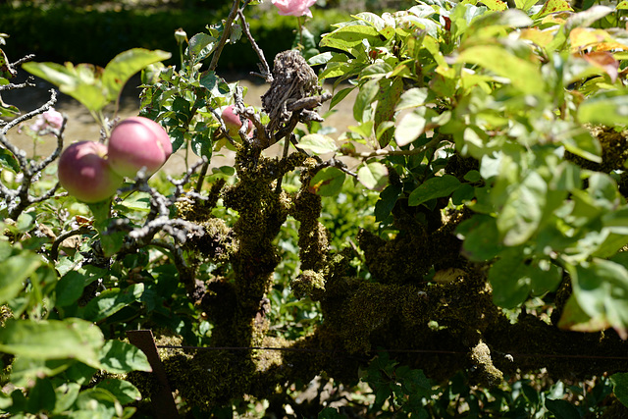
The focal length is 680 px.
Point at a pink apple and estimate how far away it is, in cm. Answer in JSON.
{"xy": [87, 172], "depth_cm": 66.0}
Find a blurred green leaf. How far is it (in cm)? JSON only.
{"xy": [112, 301], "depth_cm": 73.7}
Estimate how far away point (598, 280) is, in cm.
56.0
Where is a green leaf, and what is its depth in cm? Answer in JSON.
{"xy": [505, 66], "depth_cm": 55.5}
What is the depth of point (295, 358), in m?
0.982
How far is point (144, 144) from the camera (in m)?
0.660
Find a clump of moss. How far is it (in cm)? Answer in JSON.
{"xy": [485, 365], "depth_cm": 87.2}
